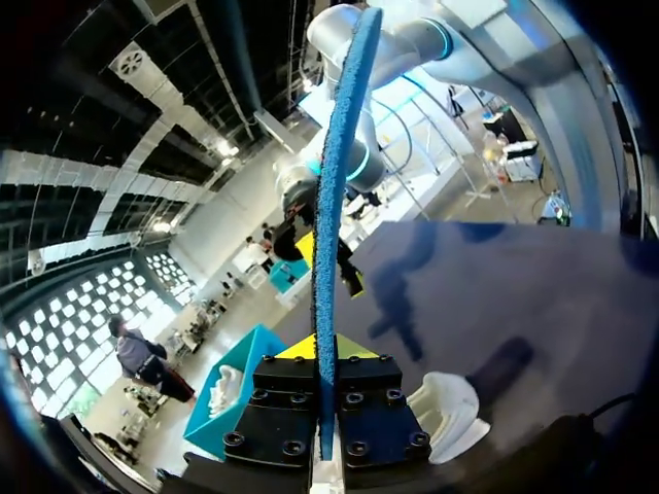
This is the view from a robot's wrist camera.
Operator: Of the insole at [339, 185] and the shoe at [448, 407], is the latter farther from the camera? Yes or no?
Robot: yes
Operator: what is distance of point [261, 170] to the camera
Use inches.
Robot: 269.8 in
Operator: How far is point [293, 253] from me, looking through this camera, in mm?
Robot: 354 mm
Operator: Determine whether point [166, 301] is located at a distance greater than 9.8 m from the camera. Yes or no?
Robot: no
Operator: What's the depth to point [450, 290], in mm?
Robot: 379 mm
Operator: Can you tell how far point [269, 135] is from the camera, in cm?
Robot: 686.6 cm
